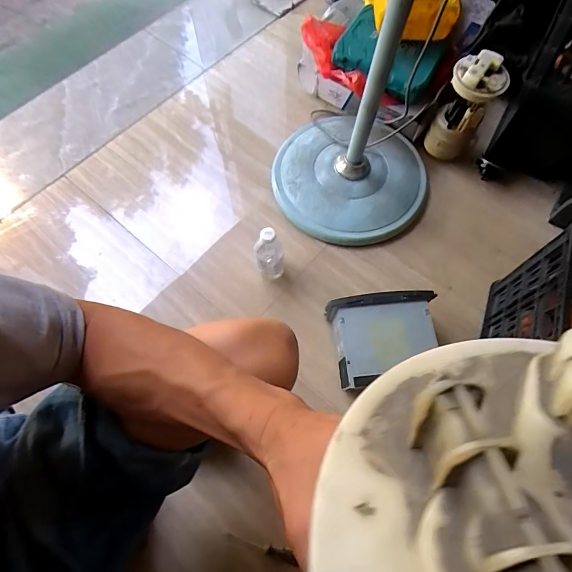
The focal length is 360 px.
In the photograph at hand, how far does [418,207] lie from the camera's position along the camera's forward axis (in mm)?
895

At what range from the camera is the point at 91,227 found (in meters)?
0.883

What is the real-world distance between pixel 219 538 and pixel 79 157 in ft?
3.157

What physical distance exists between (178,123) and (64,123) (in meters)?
0.294

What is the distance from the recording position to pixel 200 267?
2.769 ft

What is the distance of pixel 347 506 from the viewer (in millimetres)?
89

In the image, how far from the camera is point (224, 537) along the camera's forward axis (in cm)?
66.0

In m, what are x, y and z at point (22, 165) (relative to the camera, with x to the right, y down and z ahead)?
(-0.678, -0.309, 0.937)

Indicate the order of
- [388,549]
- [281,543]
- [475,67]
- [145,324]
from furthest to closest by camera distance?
[475,67] → [281,543] → [145,324] → [388,549]

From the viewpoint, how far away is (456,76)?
30.53 inches

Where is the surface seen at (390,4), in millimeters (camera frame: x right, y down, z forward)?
(156, -420, 544)

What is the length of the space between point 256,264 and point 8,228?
606 millimetres

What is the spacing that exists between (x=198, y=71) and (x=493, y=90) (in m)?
0.812

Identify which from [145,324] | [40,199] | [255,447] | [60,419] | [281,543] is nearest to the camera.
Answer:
[255,447]

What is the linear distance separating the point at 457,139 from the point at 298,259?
1.601ft

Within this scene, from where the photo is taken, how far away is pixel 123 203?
914mm

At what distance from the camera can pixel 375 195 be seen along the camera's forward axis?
0.878 meters

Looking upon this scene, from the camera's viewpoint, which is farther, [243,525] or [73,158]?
[73,158]

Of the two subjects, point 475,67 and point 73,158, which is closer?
point 475,67

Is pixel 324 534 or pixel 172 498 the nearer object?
pixel 324 534

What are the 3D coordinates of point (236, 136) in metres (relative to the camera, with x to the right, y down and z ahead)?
(-0.138, -0.413, 1.005)

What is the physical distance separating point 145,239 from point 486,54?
0.844 metres

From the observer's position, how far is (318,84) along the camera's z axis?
1.004m
